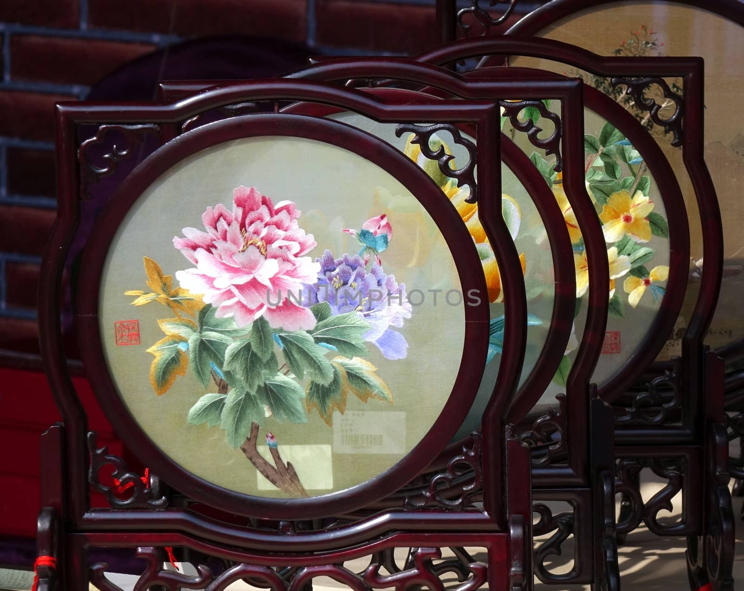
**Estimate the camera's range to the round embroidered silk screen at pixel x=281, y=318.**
approx. 96.6 cm

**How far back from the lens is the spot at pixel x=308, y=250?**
approx. 96.6 cm

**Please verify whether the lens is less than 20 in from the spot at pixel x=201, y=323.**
no

